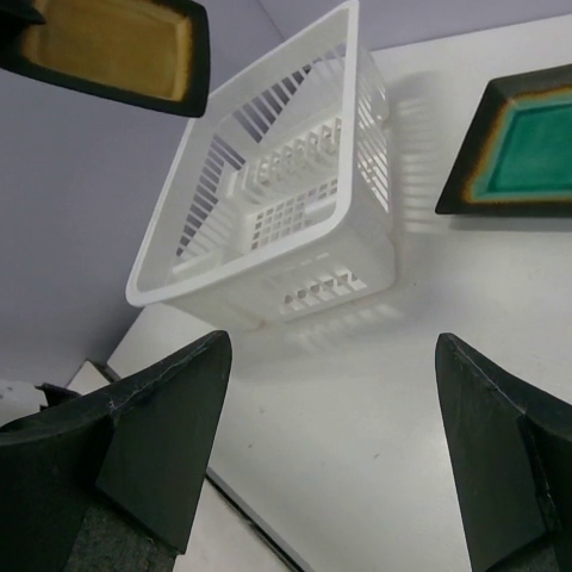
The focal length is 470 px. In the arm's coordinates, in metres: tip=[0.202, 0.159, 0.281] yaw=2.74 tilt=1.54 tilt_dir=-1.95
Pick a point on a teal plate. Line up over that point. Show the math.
Teal plate: pixel (571, 148)
Where the gripper would land: (553, 509)
Offset right in the picture ≈ 0.104 m
Offset up in the picture ≈ 0.317 m
Picture right, in the arm's axes = (cos(yaw), sin(yaw)) = (cos(2.74), sin(2.74)) = (-0.920, 0.391)
Picture up, in the arm's axes = (-sin(yaw), cos(yaw)) = (-0.391, -0.920)
Move = offset right × picture right + offset up × picture up = 0.104 × (-0.920, 0.391) + 0.317 × (-0.391, -0.920) = (-0.220, -0.251) m
Goal = tip + move = (0.202, 0.159) + (-0.220, -0.251) = (-0.018, -0.092) m
Distance to move = √((-0.220)² + (-0.251)²) = 0.334 m
Lined up before moving (within 0.02 m)? 0.334 ≥ 0.02, so no
